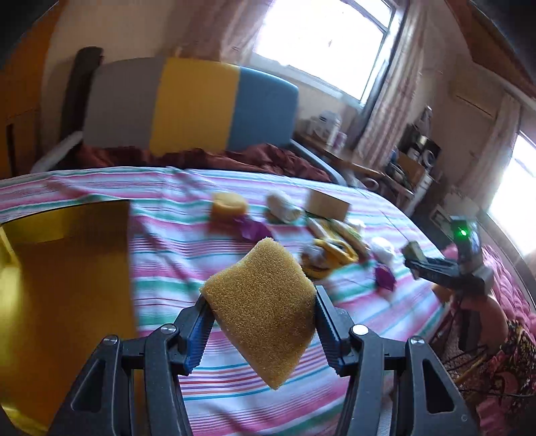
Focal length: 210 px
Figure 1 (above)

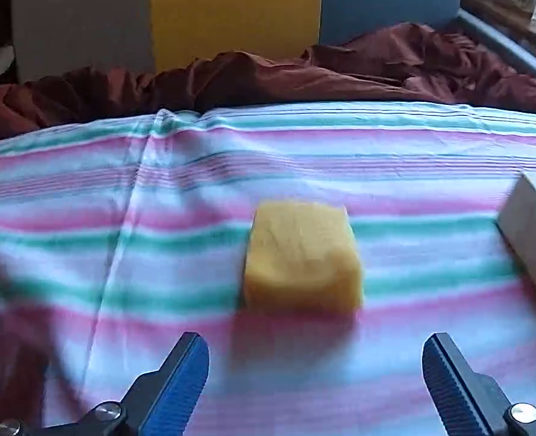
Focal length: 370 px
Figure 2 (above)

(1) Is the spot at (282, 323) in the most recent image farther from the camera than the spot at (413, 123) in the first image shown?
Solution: No
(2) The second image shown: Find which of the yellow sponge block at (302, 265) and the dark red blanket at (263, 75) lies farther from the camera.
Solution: dark red blanket
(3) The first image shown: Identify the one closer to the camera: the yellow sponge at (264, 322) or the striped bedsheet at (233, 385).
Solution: yellow sponge
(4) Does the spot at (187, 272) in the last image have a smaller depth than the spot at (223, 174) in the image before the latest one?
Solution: Yes
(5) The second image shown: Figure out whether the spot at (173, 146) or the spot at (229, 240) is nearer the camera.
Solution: spot at (229, 240)
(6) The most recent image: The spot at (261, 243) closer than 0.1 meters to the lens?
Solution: No
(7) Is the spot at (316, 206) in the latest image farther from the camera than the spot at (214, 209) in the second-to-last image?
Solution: No
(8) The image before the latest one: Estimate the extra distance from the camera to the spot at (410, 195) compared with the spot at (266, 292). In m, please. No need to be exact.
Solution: 1.44
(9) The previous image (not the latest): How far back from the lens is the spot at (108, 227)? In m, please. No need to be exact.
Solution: 0.23
